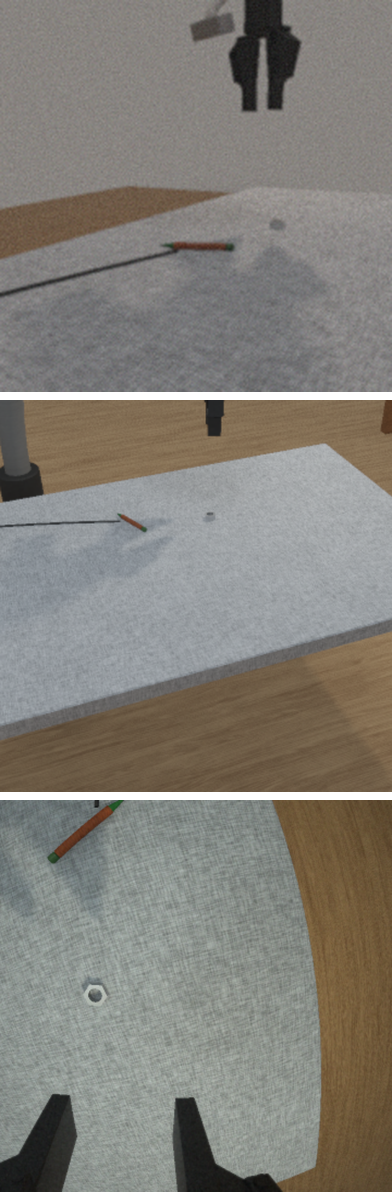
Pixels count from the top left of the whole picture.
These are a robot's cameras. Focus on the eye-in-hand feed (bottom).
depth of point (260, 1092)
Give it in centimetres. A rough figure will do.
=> 31 cm
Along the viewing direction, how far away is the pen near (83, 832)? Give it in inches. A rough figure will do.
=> 8 in
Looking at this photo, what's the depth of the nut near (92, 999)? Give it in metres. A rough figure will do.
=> 0.25 m
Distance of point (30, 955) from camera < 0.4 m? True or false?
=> true
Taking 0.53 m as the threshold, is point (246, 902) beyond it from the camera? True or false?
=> false
